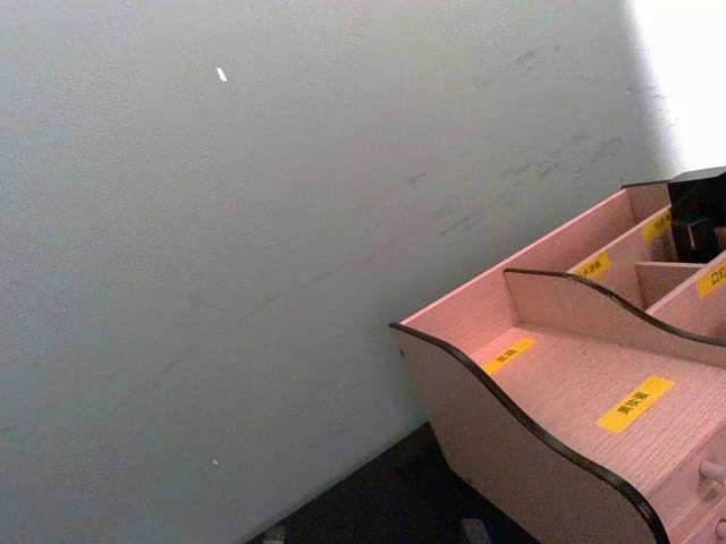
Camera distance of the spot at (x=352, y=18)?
That's 43.2 cm.
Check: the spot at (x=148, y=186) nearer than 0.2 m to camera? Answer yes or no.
No
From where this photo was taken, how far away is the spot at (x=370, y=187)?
Roughly 46.2 cm from the viewpoint.
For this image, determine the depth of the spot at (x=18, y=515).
Looks like 38.5 cm.
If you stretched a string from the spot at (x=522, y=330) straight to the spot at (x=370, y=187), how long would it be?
21.1 cm
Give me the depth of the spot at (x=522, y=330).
Maybe 44.6 cm.
